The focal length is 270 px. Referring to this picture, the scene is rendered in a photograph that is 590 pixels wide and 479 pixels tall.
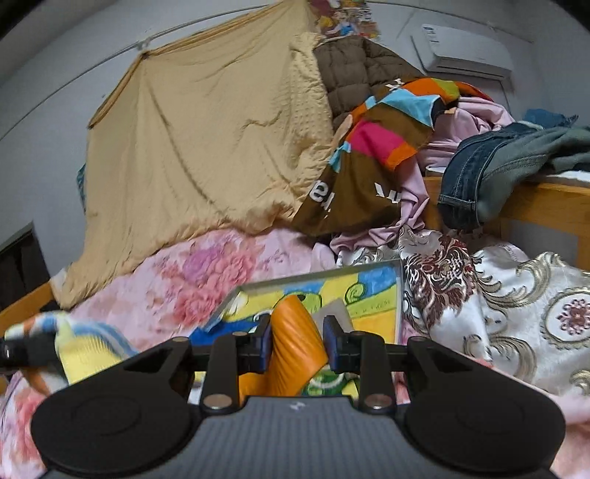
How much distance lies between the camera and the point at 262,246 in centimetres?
75.3

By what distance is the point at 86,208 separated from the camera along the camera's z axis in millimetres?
982

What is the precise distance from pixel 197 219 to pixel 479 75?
1.87 m

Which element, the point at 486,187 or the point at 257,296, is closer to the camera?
the point at 486,187

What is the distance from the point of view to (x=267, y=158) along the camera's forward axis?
0.96 meters

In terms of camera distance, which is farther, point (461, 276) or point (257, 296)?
point (257, 296)

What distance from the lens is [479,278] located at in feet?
0.89

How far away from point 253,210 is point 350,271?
15.09 inches

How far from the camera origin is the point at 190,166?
93.5 centimetres

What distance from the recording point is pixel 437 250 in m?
0.38

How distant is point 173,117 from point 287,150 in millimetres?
551

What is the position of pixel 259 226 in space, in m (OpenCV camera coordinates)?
(-0.111, -0.083, 0.764)

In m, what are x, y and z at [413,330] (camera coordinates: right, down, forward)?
(0.149, 0.096, 0.322)

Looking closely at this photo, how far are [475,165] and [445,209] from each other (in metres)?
0.08

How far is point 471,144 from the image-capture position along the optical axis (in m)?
0.34

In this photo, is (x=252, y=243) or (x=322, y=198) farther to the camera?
(x=252, y=243)

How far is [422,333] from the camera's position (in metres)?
0.32
